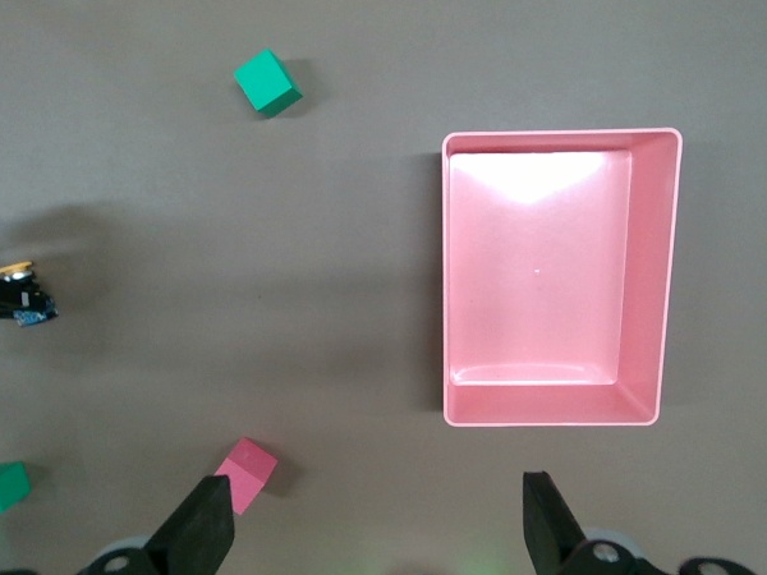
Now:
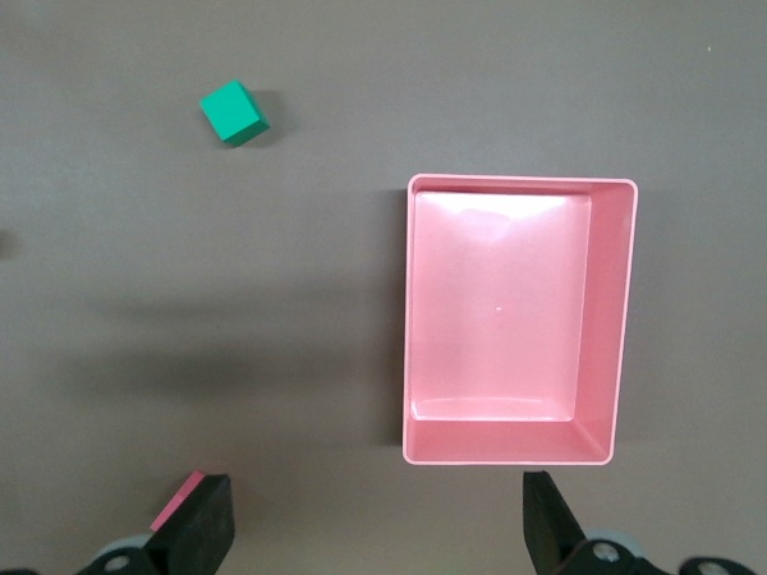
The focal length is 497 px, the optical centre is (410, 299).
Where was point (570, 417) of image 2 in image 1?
[613, 380]
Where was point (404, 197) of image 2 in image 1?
[438, 160]
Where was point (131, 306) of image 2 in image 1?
[176, 279]
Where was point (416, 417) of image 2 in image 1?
[456, 382]
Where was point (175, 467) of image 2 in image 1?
[224, 434]
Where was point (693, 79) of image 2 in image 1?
[743, 19]
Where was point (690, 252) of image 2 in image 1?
[739, 206]
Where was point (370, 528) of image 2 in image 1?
[413, 492]
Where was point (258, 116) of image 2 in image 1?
[291, 85]
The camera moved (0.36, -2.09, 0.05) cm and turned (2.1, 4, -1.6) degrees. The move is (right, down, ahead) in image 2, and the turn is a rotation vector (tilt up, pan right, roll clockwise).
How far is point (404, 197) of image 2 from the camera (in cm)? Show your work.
Match in image 1: (438, 160)
Lens distortion: small
Without the rotation = (438, 160) rotated by (-2.1, -4, 1.6) degrees = (407, 180)
Disparity in y = 180 - 197 = -17 px
Pixels from centre = 180 - 299 = -119 px
Depth = (focal length * move down - pixels from centre * move ahead) / disparity = (497 * (-2.09) - (-119) * 0.05) / (-17) = (-1038.73 - (-5.95)) / (-17) = -1032.78 / (-17) = 60.8 cm
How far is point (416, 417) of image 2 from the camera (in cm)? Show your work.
Match in image 1: (456, 382)
Lens distortion: small
Without the rotation = (456, 382) rotated by (-2.1, -4, 1.6) degrees = (419, 401)
Disparity in y = 401 - 417 = -16 px
Pixels from centre = 401 - 299 = 102 px
Depth = (focal length * move down - pixels from centre * move ahead) / disparity = (497 * (-2.09) - 102 * 0.05) / (-16) = (-1038.73 - 5.1) / (-16) = -1043.83 / (-16) = 65.2 cm
